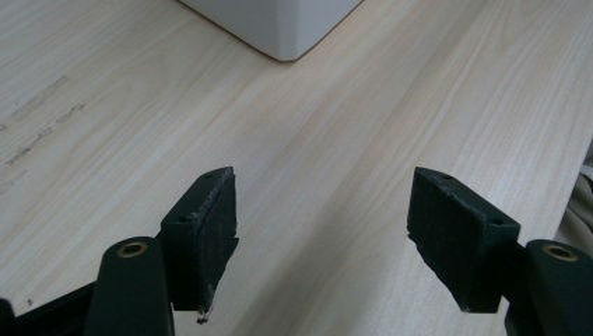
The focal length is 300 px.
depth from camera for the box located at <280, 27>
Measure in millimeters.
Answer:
169 millimeters
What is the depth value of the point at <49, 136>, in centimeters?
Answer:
18.0 centimeters
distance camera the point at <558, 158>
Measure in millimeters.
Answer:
178 millimeters
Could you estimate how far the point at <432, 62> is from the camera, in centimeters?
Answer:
20.4 centimeters
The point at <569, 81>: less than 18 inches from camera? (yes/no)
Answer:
Yes
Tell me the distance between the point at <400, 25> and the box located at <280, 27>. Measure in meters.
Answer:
0.100 meters
